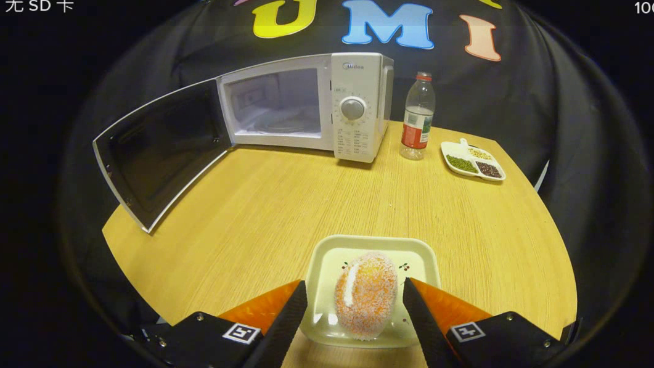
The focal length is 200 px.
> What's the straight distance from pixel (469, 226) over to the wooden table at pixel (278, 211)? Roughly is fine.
309 mm.
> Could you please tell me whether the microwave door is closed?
No, the microwave door is open.
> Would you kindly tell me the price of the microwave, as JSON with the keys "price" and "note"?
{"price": null, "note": "The price can't be told from the photo."}
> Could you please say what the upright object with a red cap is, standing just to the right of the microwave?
A clear plastic bottle
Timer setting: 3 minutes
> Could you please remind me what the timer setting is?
3 minutes
